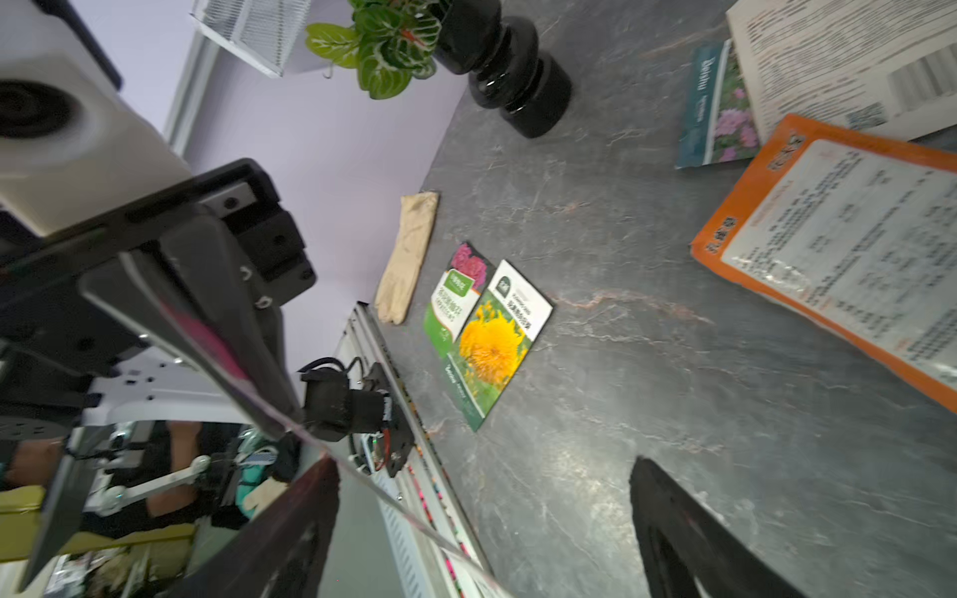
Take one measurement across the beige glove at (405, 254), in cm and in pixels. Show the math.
True size ≈ 24.2 cm
Edges: (388, 322), (422, 192)
Apparent size = √((422 - 388)² + (322 - 192)²) = 134 px
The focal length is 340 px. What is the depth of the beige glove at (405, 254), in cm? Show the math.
Depth = focal length · true size / apparent size = 340 · 24.2 / 134 = 61.4 cm
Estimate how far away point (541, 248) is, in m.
0.40
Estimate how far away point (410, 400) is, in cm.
52.6
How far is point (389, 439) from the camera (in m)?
0.52
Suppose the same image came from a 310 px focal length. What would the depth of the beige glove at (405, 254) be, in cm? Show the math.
Depth = focal length · true size / apparent size = 310 · 24.2 / 134 = 56.0 cm
